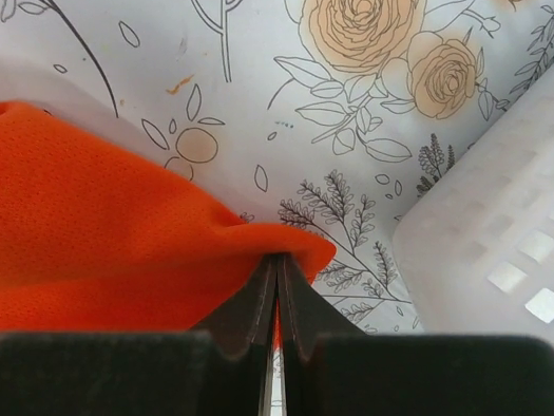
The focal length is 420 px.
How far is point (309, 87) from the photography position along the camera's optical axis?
5.09 inches

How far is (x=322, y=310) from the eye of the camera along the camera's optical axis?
0.093 m

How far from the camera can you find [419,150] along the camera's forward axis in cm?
15.4

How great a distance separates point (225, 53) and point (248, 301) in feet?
0.226

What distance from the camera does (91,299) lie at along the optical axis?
0.134 metres

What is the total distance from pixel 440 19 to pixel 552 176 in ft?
0.208

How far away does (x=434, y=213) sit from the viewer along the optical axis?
0.455ft

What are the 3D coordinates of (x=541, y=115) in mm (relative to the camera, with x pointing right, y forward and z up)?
(79, 122, 28)

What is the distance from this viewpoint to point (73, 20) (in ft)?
0.335

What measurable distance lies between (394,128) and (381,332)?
3.96 inches

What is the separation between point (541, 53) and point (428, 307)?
10.6 cm

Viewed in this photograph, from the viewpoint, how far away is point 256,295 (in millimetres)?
103

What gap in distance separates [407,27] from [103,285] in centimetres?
12.7

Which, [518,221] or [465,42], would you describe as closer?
[518,221]

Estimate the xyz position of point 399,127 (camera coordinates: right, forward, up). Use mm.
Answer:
(43, 146, 29)

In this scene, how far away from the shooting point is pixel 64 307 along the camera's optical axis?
13.2 cm

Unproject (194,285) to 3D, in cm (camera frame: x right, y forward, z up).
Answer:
(-2.8, 14.3, -2.7)

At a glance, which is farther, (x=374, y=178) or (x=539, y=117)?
(x=374, y=178)

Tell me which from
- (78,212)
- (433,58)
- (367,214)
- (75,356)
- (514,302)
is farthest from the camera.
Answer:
(367,214)

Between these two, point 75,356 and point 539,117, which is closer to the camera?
point 75,356

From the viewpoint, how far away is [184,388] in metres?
0.032

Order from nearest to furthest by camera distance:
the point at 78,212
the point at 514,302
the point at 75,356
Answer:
the point at 75,356 < the point at 514,302 < the point at 78,212

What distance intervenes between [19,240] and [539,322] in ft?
0.407
